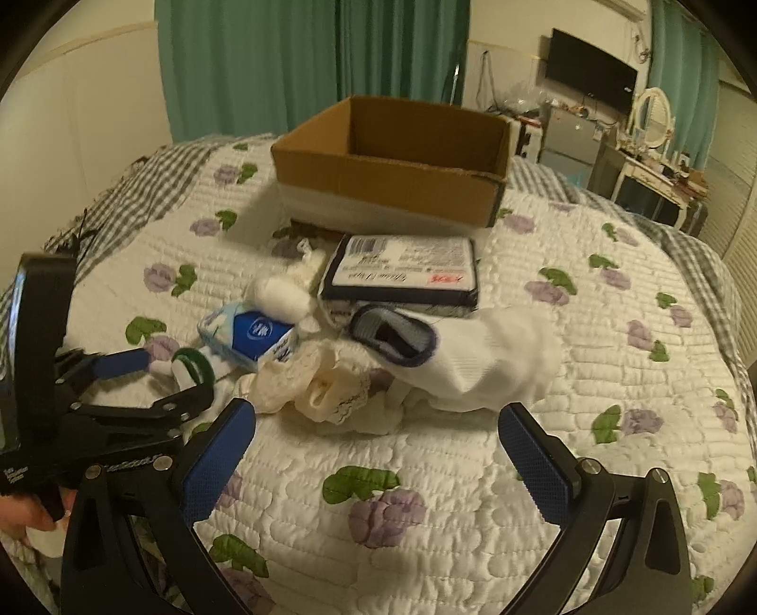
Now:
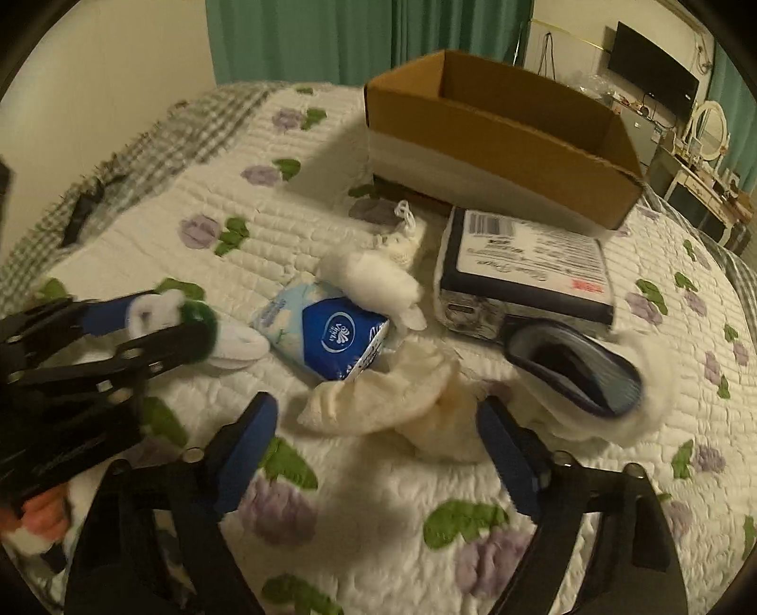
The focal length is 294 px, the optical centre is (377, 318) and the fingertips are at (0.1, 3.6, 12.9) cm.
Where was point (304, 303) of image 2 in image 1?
[236, 312]
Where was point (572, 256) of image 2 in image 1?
[436, 257]
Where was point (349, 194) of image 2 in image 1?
[273, 236]
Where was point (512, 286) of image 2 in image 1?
[374, 289]
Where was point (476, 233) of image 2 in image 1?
[354, 253]
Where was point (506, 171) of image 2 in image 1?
[380, 199]
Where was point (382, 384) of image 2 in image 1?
[274, 369]
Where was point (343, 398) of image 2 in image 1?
[252, 385]
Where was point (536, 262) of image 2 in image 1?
[398, 267]
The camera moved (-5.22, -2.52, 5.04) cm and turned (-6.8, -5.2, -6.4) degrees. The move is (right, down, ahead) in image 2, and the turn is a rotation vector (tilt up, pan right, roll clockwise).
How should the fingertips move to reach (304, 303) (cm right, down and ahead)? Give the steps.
Match in image 1: (236, 312)
Lens distortion: too large to triangulate
Estimated depth ≈ 17.6 cm
Right of the camera = (x - centre x) · depth / focal length = (304 - 377) · 17.6 / 294 = -4.4 cm
Down from the camera = (y - centre y) · depth / focal length = (303 - 318) · 17.6 / 294 = -0.9 cm
Offset = (right, down, depth) - fingertips = (-4.4, -0.9, 17.6) - (0.1, 3.6, 12.9) = (-4.5, -4.5, 4.7) cm
Between the fingers? no
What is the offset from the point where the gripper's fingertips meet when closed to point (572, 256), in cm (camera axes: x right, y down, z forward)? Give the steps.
Match in image 1: (436, 257)
Lens distortion: too large to triangulate
Estimated depth ≈ 15.0 cm
Right of the camera ≈ 12.1 cm
Down from the camera ≈ -3.8 cm
Offset = (right, down, depth) - fingertips = (12.1, -3.8, 15.0) - (0.1, 3.6, 12.9) = (12.0, -7.4, 2.1) cm
Between the fingers? no
